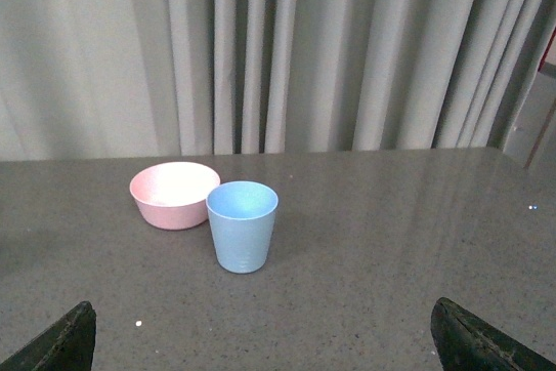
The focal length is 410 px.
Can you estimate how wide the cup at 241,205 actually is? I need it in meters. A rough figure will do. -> I'd say 0.06m.
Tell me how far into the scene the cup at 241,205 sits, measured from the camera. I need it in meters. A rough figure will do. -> Depth: 0.47m.
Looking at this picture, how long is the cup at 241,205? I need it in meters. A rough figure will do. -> It measures roughly 0.10m.
